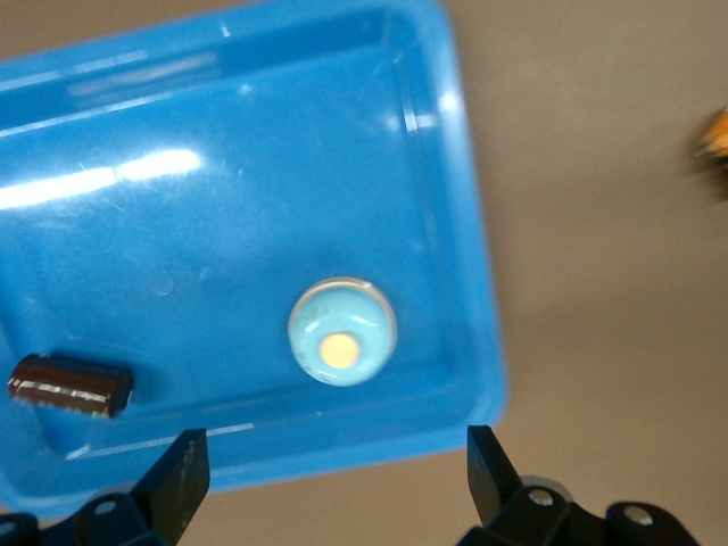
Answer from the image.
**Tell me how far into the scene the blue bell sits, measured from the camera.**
24.0 cm

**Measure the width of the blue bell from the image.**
6.2 cm

